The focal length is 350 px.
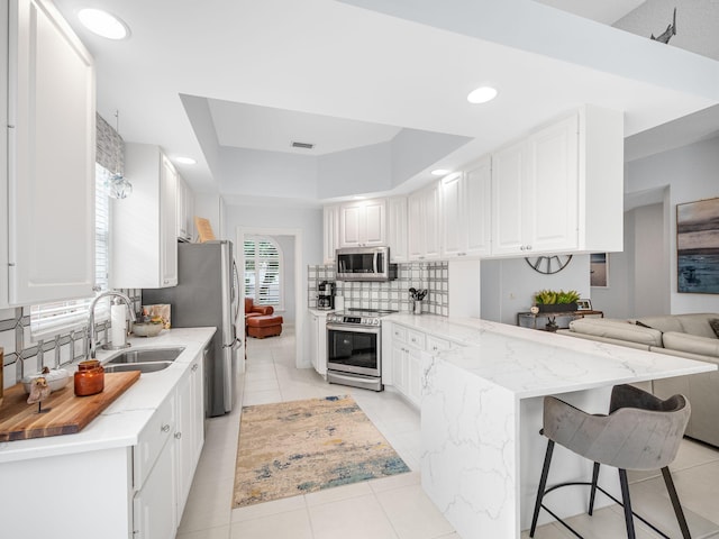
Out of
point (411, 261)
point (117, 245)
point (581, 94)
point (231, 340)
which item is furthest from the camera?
point (411, 261)

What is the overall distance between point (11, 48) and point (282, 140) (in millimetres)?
3040

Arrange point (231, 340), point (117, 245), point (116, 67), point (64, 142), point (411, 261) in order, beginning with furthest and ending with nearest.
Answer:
point (411, 261)
point (231, 340)
point (117, 245)
point (116, 67)
point (64, 142)

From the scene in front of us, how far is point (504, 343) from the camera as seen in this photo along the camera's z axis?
100 inches

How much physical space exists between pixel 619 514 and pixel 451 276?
2284 mm

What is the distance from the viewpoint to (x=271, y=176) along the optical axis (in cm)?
433

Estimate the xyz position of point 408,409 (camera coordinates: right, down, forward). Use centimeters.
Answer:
(50, 144, 360)

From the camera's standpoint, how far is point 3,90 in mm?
1039

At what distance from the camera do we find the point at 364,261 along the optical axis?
4.40 metres

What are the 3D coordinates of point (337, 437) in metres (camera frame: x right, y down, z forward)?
(-0.19, 1.43, 2.98)

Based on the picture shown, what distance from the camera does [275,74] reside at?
1701 mm

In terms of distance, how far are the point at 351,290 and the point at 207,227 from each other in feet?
6.61

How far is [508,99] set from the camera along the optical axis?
1.95 m

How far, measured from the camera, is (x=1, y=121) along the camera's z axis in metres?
1.02

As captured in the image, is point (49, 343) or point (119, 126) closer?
point (49, 343)

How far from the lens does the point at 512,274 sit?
18.4ft

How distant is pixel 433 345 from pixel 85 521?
2561mm

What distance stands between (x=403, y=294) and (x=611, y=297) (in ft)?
17.1

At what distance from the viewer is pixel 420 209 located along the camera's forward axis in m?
3.96

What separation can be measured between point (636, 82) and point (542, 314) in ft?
13.8

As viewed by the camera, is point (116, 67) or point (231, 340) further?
point (231, 340)

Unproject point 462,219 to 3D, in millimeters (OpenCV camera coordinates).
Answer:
(940, -457, 3193)

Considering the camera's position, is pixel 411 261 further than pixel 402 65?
Yes
